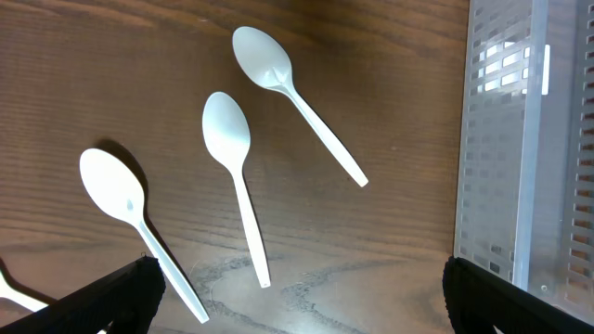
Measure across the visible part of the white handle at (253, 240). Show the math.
True size: about 10.1 cm
Endpoints: (236, 173), (266, 286)
Size in pixels = sqrt((266 - 236)^2 + (286 - 173)^2) = 117 px
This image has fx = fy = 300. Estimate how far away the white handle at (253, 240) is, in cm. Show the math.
Distance = focal length * true size / size in pixels = 300 * 10.1 / 117 = 25.9 cm
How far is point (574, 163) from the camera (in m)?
0.268
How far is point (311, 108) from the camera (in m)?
0.256
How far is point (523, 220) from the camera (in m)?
0.196
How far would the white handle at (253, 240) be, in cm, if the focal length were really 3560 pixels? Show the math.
Distance = focal length * true size / size in pixels = 3560 * 10.1 / 117 = 307.3 cm
